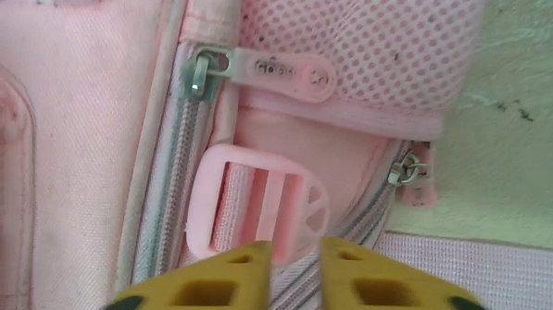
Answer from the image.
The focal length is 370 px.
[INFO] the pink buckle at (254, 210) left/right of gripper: left
